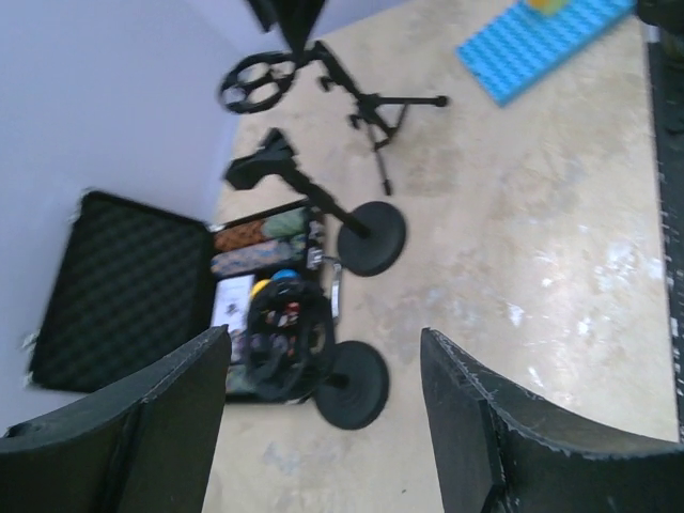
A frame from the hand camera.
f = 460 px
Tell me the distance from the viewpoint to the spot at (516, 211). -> Roughly 0.543 meters.
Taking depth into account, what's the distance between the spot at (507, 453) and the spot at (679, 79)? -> They're about 0.569 meters apart.
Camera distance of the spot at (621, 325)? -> It's roughly 0.441 meters from the lens.
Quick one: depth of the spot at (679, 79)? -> Its depth is about 0.479 meters.
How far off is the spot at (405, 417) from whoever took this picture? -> Depth: 0.528 meters.
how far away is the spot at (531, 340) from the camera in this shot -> Roughly 0.482 meters.
